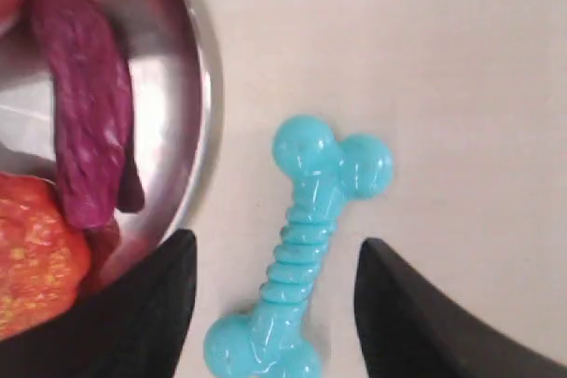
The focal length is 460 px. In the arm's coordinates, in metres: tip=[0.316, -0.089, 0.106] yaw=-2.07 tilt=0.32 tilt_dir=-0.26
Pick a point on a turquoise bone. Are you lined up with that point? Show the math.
Turquoise bone: at (298, 260)
Where the gripper would land: (284, 203)
Offset right in the image ≈ 0.009 m
Offset up in the image ≈ -0.025 m
Image right, in the arm's axes = (cos(yaw), sin(yaw)) = (cos(-2.07), sin(-2.07)) = (-0.479, -0.878)
Image up, in the arm's axes = (-sin(yaw), cos(yaw)) = (0.878, -0.479)
Move = offset right * image right + offset up * image up = 0.009 * (-0.479, -0.878) + (-0.025) * (0.878, -0.479) = (-0.026, 0.004) m
Target = tip + move = (0.316, -0.089) + (-0.026, 0.004) = (0.290, -0.085) m
Distance to move = sqrt((-0.026)^2 + 0.004^2) = 0.026 m
Lined up (within 0.02 m)? 0.026 >= 0.02, so no
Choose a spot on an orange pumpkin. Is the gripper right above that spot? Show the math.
Orange pumpkin: at (12, 260)
Where the gripper would land: (284, 203)
Offset right in the image ≈ -0.117 m
Offset up in the image ≈ -0.021 m
Image right, in the arm's axes = (cos(yaw), sin(yaw)) = (cos(-2.07), sin(-2.07)) = (-0.479, -0.878)
Image up, in the arm's axes = (-sin(yaw), cos(yaw)) = (0.878, -0.479)
Move = offset right * image right + offset up * image up = -0.117 * (-0.479, -0.878) + (-0.021) * (0.878, -0.479) = (0.038, 0.113) m
Target = tip + move = (0.316, -0.089) + (0.038, 0.113) = (0.354, 0.024) m
Distance to move = sqrt(0.038^2 + 0.113^2) = 0.119 m
Lined up (within 0.02 m)? 0.119 >= 0.02, so no
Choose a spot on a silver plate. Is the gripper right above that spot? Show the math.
Silver plate: at (199, 86)
Where the gripper would land: (284, 203)
Offset right in the image ≈ -0.047 m
Offset up in the image ≈ 0.062 m
Image right, in the arm's axes = (cos(yaw), sin(yaw)) = (cos(-2.07), sin(-2.07)) = (-0.479, -0.878)
Image up, in the arm's axes = (-sin(yaw), cos(yaw)) = (0.878, -0.479)
Move = offset right * image right + offset up * image up = -0.047 * (-0.479, -0.878) + 0.062 * (0.878, -0.479) = (0.077, 0.012) m
Target = tip + move = (0.316, -0.089) + (0.077, 0.012) = (0.393, -0.077) m
Distance to move = sqrt(0.077^2 + 0.012^2) = 0.078 m
Lined up (within 0.02 m)? 0.078 >= 0.02, so no
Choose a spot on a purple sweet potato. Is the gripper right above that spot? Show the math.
Purple sweet potato: at (83, 105)
Where the gripper would land: (284, 203)
Offset right in the image ≈ -0.095 m
Offset up in the image ≈ 0.049 m
Image right, in the arm's axes = (cos(yaw), sin(yaw)) = (cos(-2.07), sin(-2.07)) = (-0.479, -0.878)
Image up, in the arm's axes = (-sin(yaw), cos(yaw)) = (0.878, -0.479)
Move = offset right * image right + offset up * image up = -0.095 * (-0.479, -0.878) + 0.049 * (0.878, -0.479) = (0.089, 0.060) m
Target = tip + move = (0.316, -0.089) + (0.089, 0.060) = (0.405, -0.029) m
Distance to move = sqrt(0.089^2 + 0.060^2) = 0.107 m
Lined up (within 0.02 m)? 0.107 >= 0.02, so no
